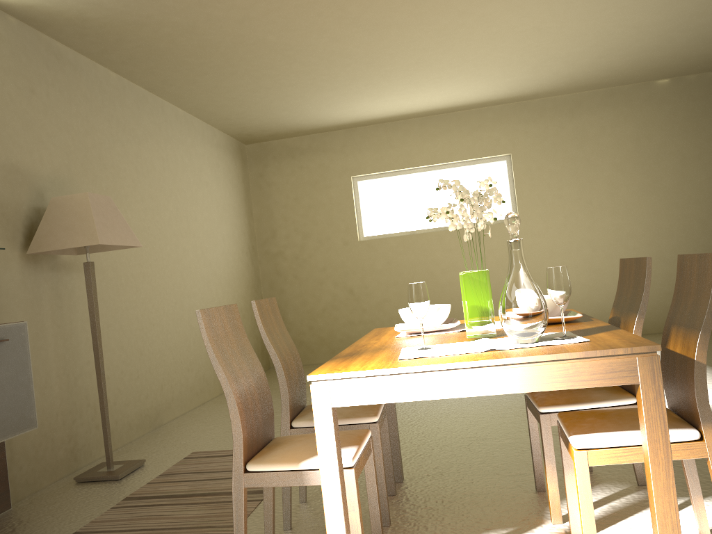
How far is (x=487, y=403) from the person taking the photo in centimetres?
470

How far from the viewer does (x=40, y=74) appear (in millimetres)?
4198

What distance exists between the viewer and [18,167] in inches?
153

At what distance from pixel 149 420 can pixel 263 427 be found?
310cm

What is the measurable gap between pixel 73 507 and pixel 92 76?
320cm

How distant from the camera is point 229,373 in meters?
2.17

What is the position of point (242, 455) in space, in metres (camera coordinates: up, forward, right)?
(-0.65, 2.13, -0.39)

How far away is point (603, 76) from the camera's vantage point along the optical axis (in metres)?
6.90

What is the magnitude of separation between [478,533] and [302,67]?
4312mm

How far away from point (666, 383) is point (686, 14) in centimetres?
439

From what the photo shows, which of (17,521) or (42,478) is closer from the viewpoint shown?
(17,521)

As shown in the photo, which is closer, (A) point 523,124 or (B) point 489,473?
(B) point 489,473

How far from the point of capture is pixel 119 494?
11.4 feet

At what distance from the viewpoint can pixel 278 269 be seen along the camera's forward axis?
8.15 metres

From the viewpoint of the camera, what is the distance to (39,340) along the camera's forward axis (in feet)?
12.7

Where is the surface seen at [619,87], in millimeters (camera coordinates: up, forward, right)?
(2148, 7397, 3166)

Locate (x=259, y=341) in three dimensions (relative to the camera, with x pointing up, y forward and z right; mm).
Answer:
(-954, 7871, -1229)

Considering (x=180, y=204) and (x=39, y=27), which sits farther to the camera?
(x=180, y=204)

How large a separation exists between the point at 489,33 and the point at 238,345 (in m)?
3.98

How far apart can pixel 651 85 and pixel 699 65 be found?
1.80 ft

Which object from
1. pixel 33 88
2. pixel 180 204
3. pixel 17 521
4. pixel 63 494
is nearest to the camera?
pixel 17 521

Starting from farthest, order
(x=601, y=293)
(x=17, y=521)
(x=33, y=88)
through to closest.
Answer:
1. (x=601, y=293)
2. (x=33, y=88)
3. (x=17, y=521)

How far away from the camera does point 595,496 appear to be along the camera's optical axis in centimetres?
269
